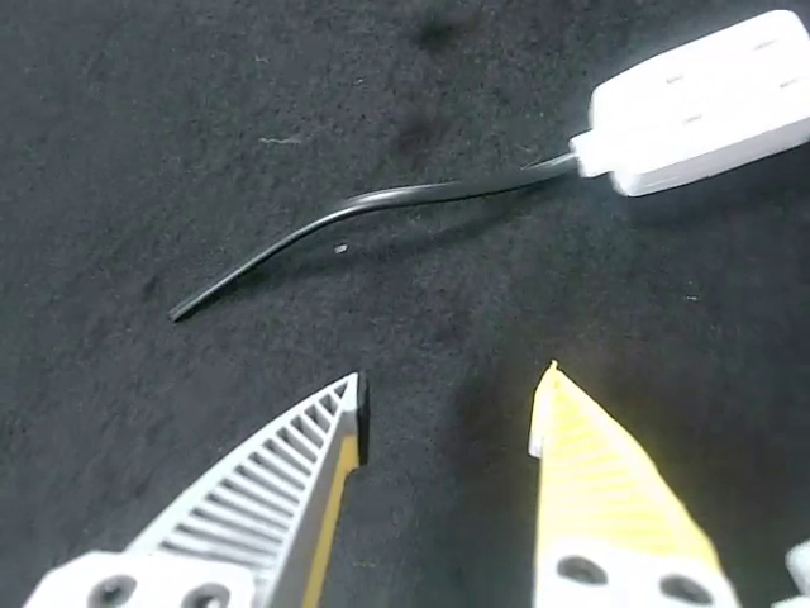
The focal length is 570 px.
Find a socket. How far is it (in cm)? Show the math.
Position in the image: (709, 103)
Opposite edges: (674, 48), (719, 173)
Span in the image = sqrt((719 - 674)^2 + (173 - 48)^2) = 133 px
Physical span ≈ 3.4 cm
Distance = focal length * physical span / span in the image = 570 * 3.4 / 133 = 14.6 cm
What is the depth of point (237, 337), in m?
0.178
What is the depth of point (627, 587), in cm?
7.3
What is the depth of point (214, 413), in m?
0.173
